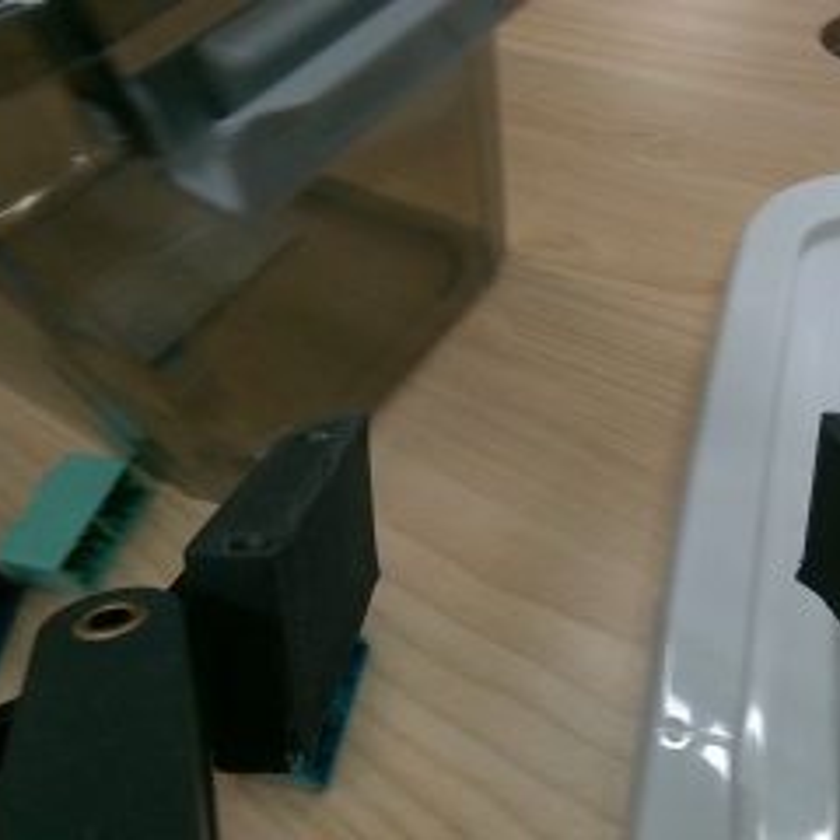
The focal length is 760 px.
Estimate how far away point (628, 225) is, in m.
0.250
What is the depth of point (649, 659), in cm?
16.3
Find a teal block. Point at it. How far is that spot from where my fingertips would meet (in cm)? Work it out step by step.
Where the fingertips would meet: pixel (589, 464), depth ~ 11.2 cm
Teal block: pixel (64, 537), depth ~ 18.1 cm
Forward = object depth - fingertip depth = 18.1 - 11.2 = 6.9 cm
Right of the fingertips ~ -12.0 cm
Down from the fingertips ~ 2.2 cm
Total distance = sqrt(forward**2 + right**2 + down**2) = sqrt(6.9**2 + (-12.0)**2 + 2.2**2) = 14.0 cm
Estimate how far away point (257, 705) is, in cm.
7.0
